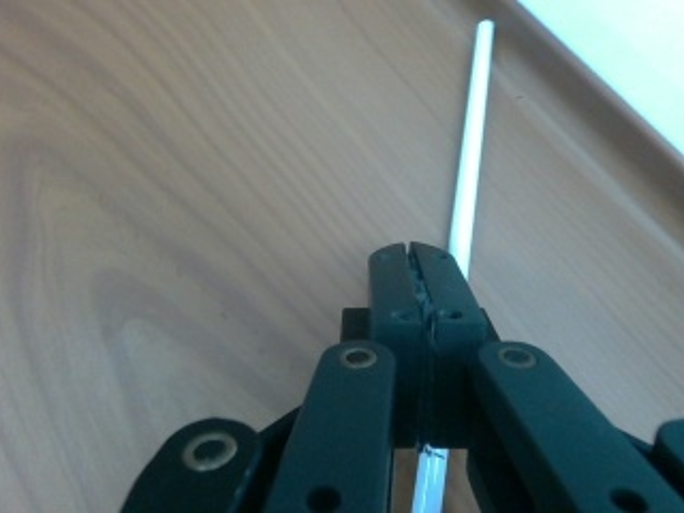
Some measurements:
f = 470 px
The thin white stick at (471, 150) is how far from the camera? Use metres. Leave out the unit.

0.117

What's nearer the camera in this picture, pixel (464, 479) or pixel (311, 306)?

pixel (464, 479)

From this vantage point, how far off is pixel (137, 306)? Use metres. Leave out the unit.

0.122

